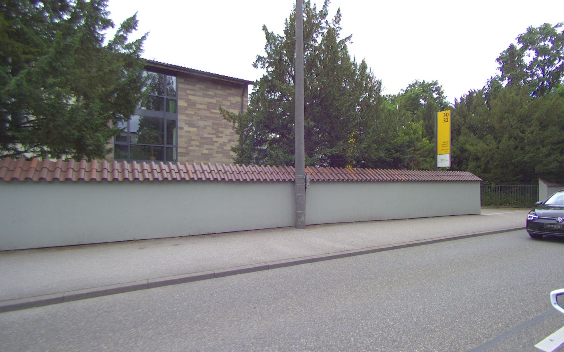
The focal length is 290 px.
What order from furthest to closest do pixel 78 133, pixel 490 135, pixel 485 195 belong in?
pixel 490 135 > pixel 485 195 > pixel 78 133

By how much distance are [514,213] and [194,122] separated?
19.1 meters

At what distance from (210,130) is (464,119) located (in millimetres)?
20510

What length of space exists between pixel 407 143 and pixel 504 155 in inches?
460

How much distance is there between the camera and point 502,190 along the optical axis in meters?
21.0

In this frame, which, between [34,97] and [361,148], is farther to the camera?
[361,148]

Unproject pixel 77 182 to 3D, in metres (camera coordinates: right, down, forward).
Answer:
(-4.62, 0.08, 6.46)

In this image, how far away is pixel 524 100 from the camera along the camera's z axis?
21.1 m

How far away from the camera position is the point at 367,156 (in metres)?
12.2

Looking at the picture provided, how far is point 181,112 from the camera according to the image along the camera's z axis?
61.5 feet

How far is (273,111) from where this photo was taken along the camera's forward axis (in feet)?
36.9

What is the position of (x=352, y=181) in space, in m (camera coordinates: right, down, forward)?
(2.51, 0.12, 10.64)

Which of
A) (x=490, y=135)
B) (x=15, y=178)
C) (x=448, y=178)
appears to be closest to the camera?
(x=15, y=178)

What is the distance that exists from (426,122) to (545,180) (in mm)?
9387

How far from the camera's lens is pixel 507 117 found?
64.5 ft

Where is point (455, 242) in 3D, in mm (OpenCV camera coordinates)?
(4440, 1607, 7496)

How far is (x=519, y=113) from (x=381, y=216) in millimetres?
16619

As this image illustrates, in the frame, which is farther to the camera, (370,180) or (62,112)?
(370,180)

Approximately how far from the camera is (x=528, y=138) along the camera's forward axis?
62.5 feet

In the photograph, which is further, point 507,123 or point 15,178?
point 507,123

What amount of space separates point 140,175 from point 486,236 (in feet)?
31.8

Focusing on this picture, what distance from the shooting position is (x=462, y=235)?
8.58m

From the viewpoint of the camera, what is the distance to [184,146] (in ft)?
61.8
